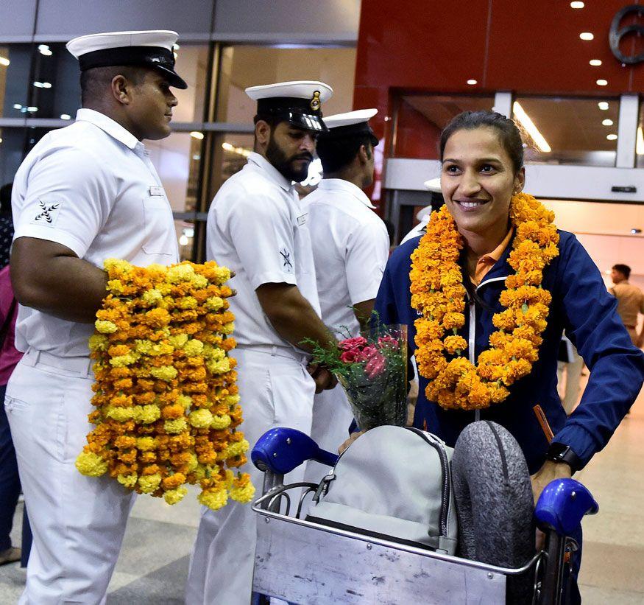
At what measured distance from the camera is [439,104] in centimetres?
951

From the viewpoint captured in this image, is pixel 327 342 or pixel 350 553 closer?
pixel 350 553

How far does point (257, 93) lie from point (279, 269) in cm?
90

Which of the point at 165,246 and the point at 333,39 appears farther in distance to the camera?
the point at 333,39

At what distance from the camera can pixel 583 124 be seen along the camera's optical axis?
9.11 meters

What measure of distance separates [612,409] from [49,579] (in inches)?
59.4

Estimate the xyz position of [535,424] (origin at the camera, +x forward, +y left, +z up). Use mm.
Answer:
(2066, -526, -301)

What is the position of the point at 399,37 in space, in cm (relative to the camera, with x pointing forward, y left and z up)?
(941, -87, 296)

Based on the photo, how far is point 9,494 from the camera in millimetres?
3791

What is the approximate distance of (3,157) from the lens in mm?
11109

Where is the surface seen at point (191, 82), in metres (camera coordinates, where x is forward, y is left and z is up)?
(10.35, 1.61, 2.71)

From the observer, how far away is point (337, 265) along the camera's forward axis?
367cm

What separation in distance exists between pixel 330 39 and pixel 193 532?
22.4ft

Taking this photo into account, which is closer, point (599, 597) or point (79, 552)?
point (79, 552)

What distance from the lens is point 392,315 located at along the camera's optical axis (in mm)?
2402

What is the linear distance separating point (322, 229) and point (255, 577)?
2202 millimetres

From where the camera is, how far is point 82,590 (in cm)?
226

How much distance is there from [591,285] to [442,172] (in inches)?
18.5

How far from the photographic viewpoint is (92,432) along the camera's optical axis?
2256mm

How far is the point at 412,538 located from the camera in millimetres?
1573

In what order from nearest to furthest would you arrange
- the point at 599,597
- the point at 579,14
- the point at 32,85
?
the point at 599,597 < the point at 579,14 < the point at 32,85

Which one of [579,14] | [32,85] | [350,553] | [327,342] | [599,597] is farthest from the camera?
[32,85]

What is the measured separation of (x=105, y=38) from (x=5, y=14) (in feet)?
31.3
